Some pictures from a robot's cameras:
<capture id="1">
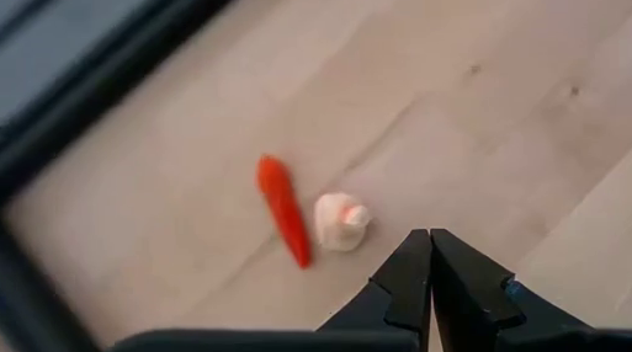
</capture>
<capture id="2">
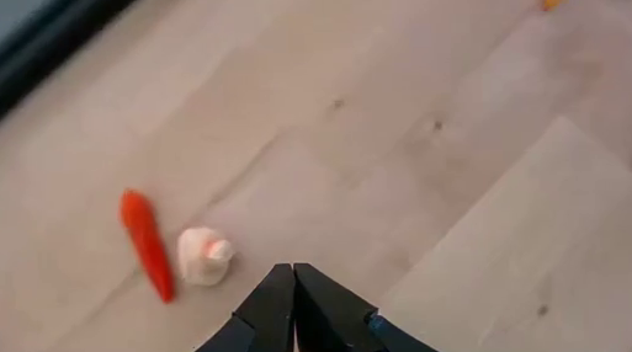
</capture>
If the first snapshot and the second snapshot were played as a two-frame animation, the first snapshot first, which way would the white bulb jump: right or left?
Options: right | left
left

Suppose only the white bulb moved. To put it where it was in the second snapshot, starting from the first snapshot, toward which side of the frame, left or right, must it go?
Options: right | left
left

